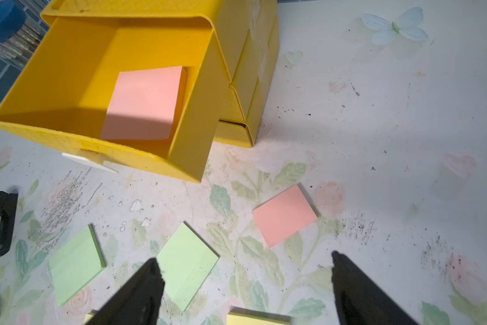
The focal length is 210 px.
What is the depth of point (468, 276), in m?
0.24
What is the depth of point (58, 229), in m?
0.37
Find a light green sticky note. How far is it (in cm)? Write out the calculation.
Position in the image: (186, 260)
Endpoints: (160, 250), (203, 282)
Size in pixels = sqrt((203 - 160)^2 + (282 - 250)^2) = 54 px
Actual size ≈ 7.6 cm
Distance from the camera = focal length * actual size / size in pixels = 210 * 7.6 / 54 = 29.6 cm
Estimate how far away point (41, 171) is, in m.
0.43
